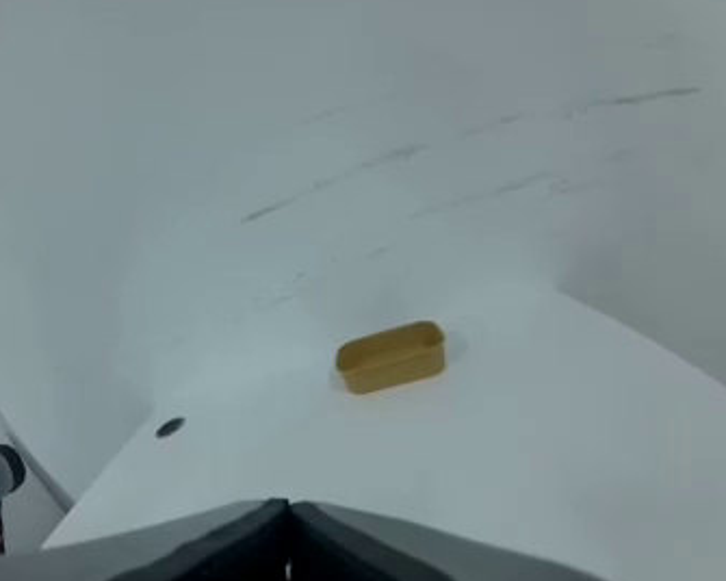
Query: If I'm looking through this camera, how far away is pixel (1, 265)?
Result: Maybe 53.9 centimeters.
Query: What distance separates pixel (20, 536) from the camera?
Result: It's roughly 52.6 centimeters from the lens.
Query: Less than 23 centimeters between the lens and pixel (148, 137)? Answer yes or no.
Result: no
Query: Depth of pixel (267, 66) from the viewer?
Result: Around 52.8 centimeters.
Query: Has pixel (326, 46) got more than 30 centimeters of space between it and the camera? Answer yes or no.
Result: yes
